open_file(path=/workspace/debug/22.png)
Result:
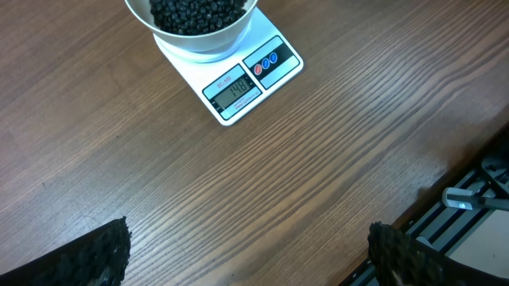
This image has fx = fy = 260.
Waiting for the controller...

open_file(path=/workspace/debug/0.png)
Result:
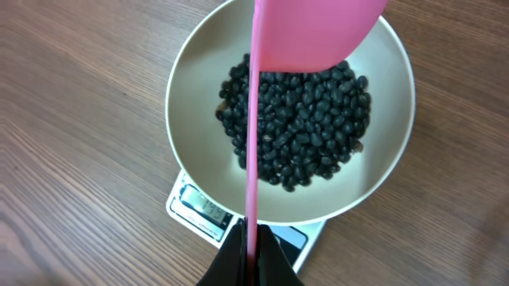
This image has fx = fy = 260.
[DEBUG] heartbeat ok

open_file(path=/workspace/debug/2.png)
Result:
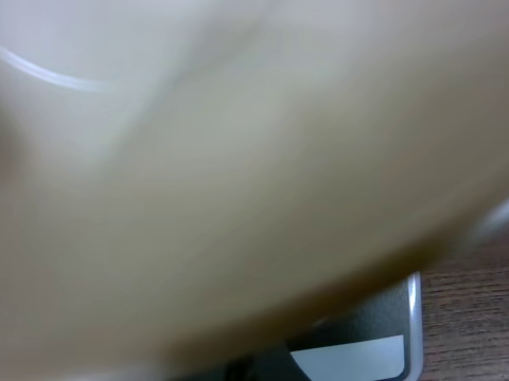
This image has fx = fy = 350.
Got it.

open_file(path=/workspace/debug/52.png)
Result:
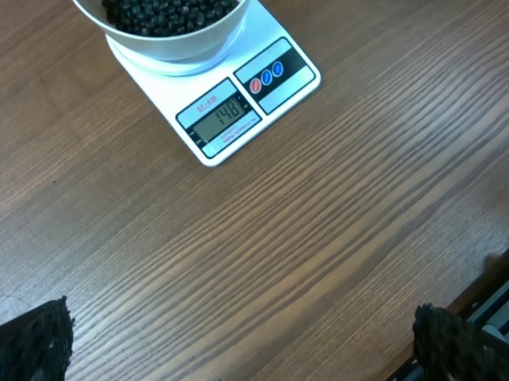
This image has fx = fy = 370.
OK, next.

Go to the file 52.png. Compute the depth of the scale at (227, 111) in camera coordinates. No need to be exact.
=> Roughly 366 mm from the viewpoint.
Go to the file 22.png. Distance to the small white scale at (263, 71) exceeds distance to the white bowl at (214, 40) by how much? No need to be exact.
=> By about 65 mm.
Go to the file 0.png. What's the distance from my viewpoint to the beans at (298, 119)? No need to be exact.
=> 209 mm, roughly.
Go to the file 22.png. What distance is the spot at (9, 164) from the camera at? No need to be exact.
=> Depth: 355 mm.
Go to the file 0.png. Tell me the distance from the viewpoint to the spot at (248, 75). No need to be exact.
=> 232 mm, roughly.
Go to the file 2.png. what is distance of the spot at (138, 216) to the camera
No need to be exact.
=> It's 123 mm away.
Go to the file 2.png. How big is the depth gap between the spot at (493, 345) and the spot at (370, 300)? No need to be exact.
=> 23 mm behind.
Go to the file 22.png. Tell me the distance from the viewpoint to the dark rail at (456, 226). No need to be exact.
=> About 353 mm.
